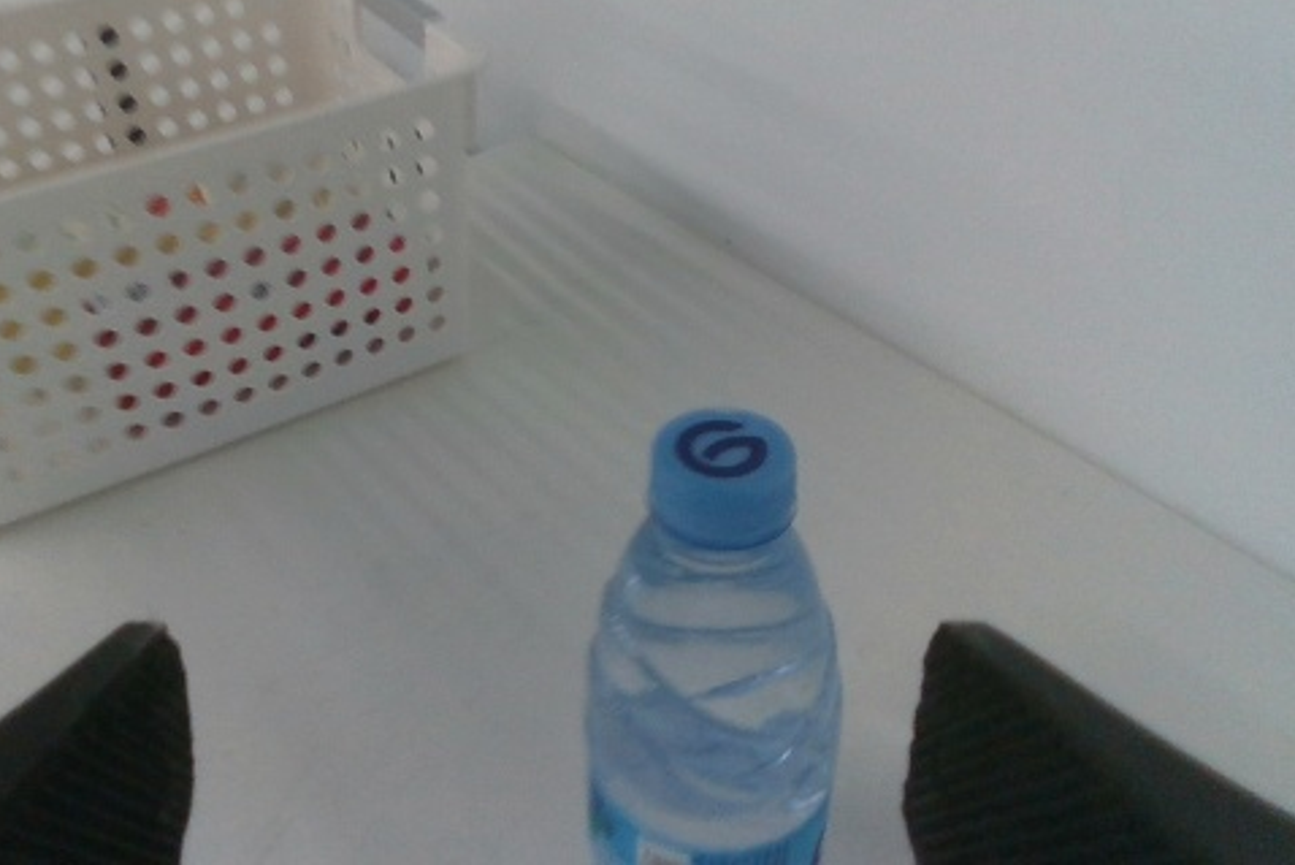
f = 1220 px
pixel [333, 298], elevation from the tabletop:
6.0 cm
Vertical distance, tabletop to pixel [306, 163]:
12.6 cm
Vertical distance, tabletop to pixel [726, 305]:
0.0 cm
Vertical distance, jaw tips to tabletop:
23.4 cm
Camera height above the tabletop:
33.1 cm
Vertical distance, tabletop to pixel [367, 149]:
12.5 cm
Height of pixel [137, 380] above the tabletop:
5.5 cm
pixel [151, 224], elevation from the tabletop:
12.1 cm
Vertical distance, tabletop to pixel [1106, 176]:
9.7 cm
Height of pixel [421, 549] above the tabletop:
0.0 cm
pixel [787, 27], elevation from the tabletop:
10.8 cm
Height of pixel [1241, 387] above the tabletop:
4.1 cm
